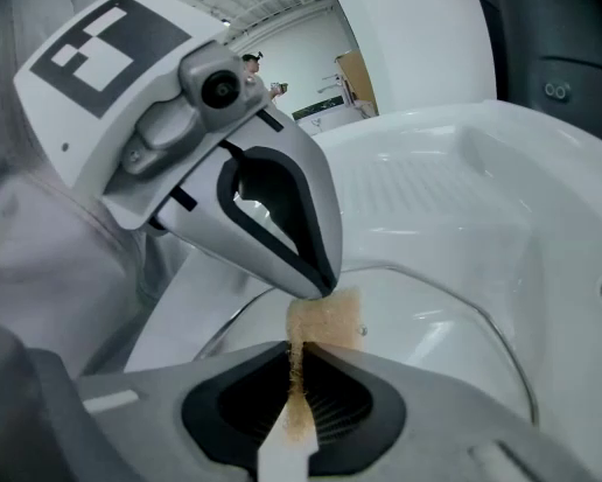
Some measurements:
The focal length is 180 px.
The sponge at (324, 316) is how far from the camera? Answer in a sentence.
Seen from the camera, the sponge at (324, 316) lies at a depth of 11.0 centimetres.

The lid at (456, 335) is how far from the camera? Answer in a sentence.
Seen from the camera, the lid at (456, 335) lies at a depth of 13.8 centimetres.

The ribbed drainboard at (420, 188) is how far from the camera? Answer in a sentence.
Seen from the camera, the ribbed drainboard at (420, 188) lies at a depth of 18.1 centimetres.

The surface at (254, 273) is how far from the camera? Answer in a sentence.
Seen from the camera, the surface at (254, 273) lies at a depth of 10.3 centimetres.

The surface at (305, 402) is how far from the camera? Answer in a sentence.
Seen from the camera, the surface at (305, 402) lies at a depth of 7.1 centimetres.

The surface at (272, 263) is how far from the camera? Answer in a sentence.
Seen from the camera, the surface at (272, 263) lies at a depth of 10.5 centimetres.

